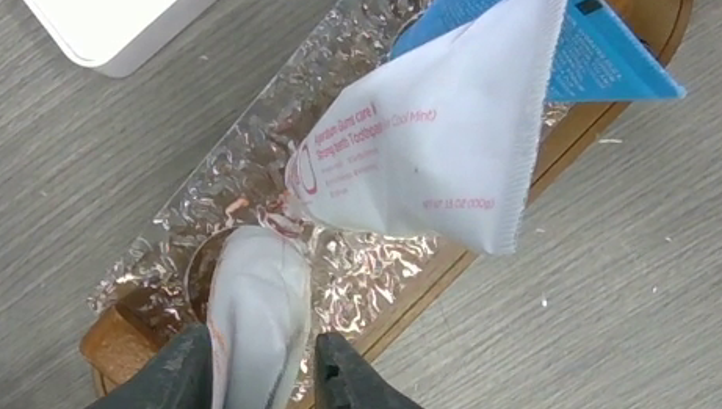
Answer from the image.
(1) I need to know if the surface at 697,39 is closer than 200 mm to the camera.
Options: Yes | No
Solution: No
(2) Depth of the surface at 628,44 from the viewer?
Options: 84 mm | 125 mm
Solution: 125 mm
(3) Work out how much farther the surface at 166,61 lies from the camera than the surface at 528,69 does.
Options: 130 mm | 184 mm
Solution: 184 mm
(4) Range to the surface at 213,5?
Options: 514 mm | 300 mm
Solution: 300 mm
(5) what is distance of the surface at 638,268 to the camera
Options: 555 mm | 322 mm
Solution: 322 mm
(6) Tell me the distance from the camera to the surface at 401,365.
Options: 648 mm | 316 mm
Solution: 316 mm
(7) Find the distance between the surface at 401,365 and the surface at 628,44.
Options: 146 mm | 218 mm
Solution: 218 mm
